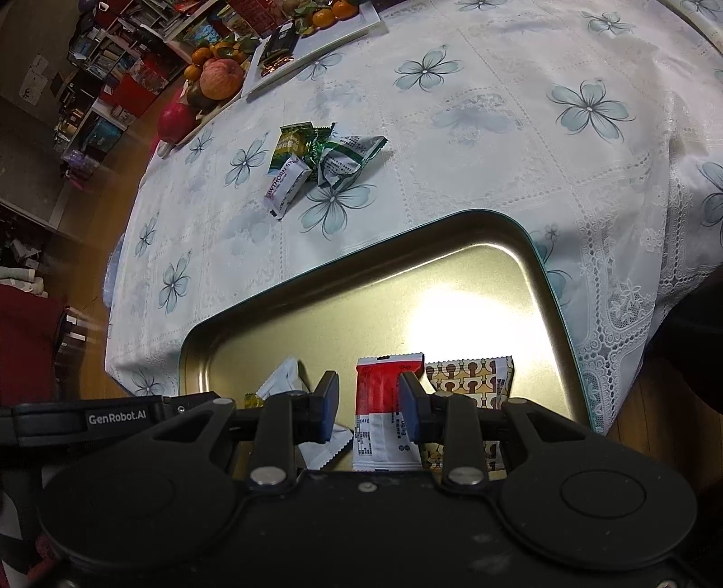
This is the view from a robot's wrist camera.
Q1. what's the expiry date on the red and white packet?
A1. can't tell from this photo

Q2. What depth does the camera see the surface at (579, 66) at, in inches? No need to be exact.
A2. 9

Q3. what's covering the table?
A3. A white cloth with a blue-grey flower pattern and lacy sections.

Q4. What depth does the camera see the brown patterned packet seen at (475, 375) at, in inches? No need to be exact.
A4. 7

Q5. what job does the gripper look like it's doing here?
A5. sorting or moving small snack packets

